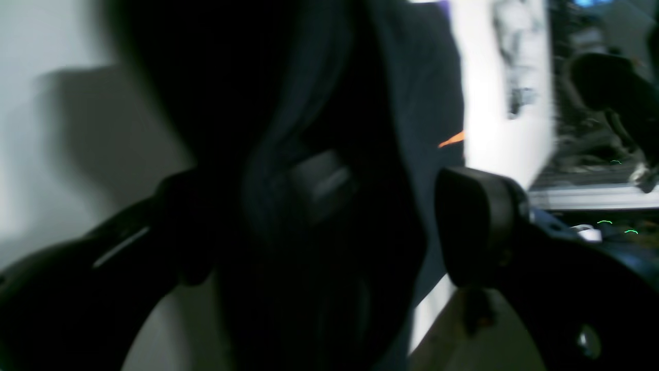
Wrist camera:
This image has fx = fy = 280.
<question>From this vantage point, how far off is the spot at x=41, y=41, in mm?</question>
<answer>Approximately 70 mm.</answer>
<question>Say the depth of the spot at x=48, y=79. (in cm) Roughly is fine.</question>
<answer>Looks like 7 cm.</answer>
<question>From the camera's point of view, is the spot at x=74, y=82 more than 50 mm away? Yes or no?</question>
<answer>Yes</answer>
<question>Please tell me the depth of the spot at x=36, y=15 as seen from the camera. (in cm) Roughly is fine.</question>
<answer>I'd estimate 7 cm.</answer>
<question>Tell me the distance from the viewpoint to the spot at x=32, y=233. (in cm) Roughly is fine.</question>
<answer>Maybe 7 cm.</answer>
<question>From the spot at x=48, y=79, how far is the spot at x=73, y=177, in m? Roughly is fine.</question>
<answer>approx 0.03 m</answer>
